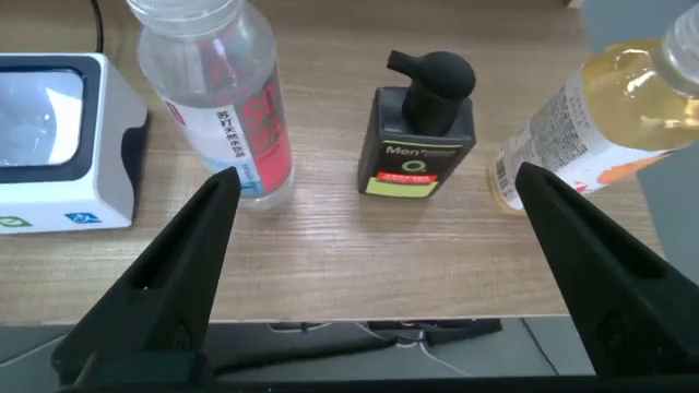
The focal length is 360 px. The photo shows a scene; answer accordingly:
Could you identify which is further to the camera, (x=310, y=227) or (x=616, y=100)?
(x=310, y=227)

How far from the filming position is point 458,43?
373 mm

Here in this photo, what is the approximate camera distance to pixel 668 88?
172 mm

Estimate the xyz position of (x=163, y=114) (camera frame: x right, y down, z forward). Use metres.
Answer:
(-0.159, -0.068, 0.305)

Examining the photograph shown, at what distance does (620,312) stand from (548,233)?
33 mm

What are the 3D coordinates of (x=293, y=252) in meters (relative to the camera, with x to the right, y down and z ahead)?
(-0.043, 0.045, 0.274)

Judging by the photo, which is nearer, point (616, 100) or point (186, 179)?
point (616, 100)

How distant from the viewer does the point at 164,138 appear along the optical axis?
0.972 feet

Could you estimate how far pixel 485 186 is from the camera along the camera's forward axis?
0.31m

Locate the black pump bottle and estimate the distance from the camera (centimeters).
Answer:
(416, 138), 21.0 centimeters

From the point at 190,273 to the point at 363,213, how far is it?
0.691 feet

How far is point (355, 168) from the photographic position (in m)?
0.30

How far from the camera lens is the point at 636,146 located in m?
0.19

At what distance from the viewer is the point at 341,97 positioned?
0.33 metres

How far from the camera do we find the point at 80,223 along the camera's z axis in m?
0.25

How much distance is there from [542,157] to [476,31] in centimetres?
20.4

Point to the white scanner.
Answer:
[55, 142]

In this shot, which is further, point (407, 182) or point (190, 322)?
point (407, 182)

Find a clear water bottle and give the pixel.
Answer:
(224, 98)

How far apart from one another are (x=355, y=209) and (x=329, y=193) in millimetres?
25
